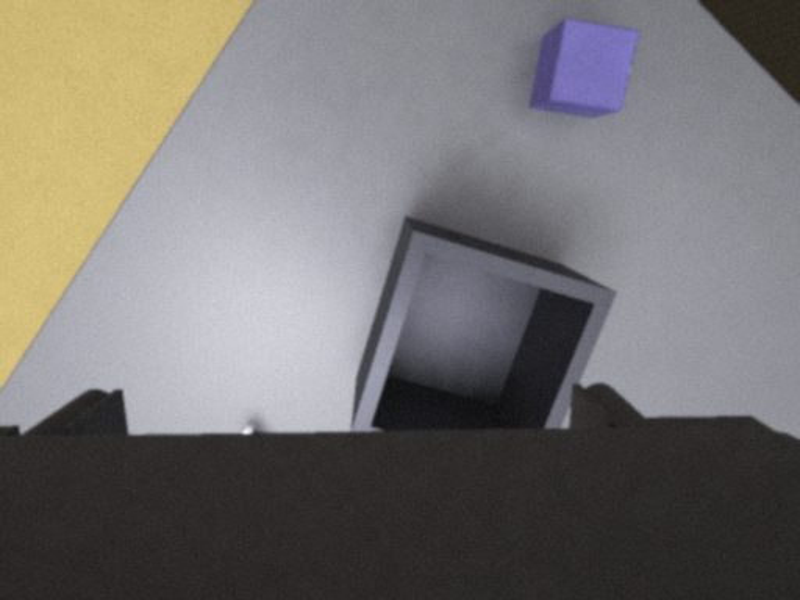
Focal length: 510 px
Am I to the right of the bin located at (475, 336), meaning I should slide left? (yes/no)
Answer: No.
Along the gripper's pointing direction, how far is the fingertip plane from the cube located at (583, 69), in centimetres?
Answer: It's 13.9 centimetres.
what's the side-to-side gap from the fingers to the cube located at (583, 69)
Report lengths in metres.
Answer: Something like 0.101 metres right.
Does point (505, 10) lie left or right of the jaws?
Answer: I'm going with right.
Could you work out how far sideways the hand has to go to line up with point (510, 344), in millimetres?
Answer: Approximately 82 millimetres right.
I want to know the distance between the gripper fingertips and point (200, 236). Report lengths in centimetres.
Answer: roughly 19.9 centimetres
